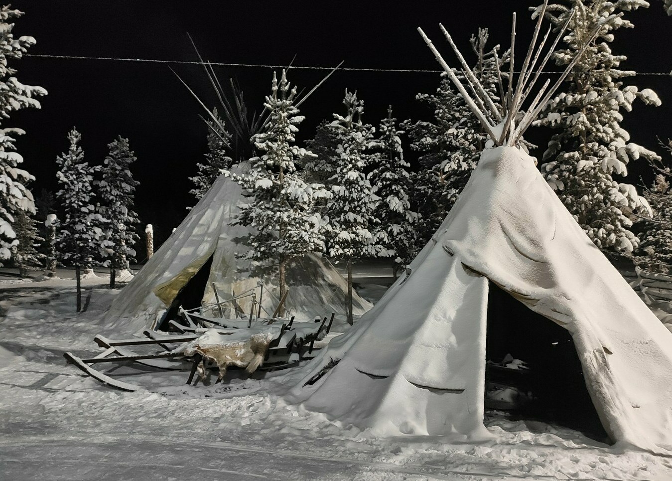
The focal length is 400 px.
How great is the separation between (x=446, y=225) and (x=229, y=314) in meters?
9.18

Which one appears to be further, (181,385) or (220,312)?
(220,312)

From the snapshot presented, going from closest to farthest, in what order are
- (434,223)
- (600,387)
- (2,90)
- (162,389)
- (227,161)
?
(600,387) < (162,389) < (2,90) < (434,223) < (227,161)

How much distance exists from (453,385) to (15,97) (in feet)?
48.0

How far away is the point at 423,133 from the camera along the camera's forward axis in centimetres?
1972

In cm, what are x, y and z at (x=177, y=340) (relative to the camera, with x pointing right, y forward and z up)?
(-341, 858, -215)

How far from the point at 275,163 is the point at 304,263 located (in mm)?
4328

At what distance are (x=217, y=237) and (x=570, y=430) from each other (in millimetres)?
12902

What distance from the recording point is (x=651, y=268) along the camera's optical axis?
19.3 metres

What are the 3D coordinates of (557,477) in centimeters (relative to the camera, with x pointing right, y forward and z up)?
(238, 430, -255)

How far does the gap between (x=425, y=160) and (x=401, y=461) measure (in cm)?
1740

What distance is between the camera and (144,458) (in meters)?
4.78

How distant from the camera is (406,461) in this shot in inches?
182

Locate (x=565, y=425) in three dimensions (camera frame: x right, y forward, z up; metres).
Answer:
(3.45, 6.00, -2.79)

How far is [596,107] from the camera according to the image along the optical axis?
13031mm

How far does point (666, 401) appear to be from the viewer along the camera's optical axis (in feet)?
17.4

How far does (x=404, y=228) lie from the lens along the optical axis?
1950 cm

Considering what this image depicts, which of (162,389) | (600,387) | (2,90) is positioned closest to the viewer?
(600,387)

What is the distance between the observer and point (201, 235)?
15.6 m

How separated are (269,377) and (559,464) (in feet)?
18.0

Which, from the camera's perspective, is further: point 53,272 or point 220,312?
point 53,272

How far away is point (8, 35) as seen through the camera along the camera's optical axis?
12539 millimetres

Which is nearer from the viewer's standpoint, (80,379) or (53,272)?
(80,379)
